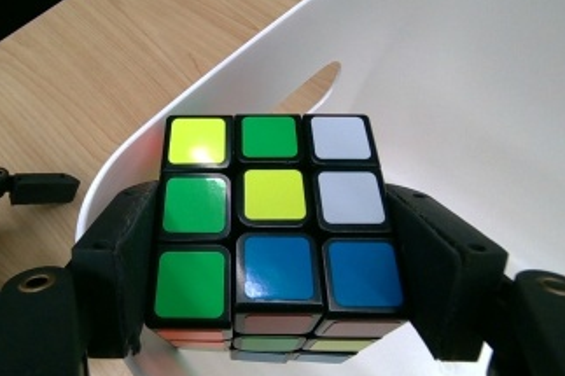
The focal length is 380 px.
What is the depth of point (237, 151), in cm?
9.9
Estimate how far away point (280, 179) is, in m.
0.095
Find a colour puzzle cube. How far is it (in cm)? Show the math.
Pixel: (277, 289)
Opposite edges: (156, 237), (392, 237)
Size in pixels = 392 − 156 = 236 px
True size ≈ 5.4 cm
Distance = focal length × true size / size in pixels = 380 × 5.4 / 236 = 8.7 cm
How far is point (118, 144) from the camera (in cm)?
29.1
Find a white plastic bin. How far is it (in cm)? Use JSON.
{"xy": [473, 74], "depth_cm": 16.8}
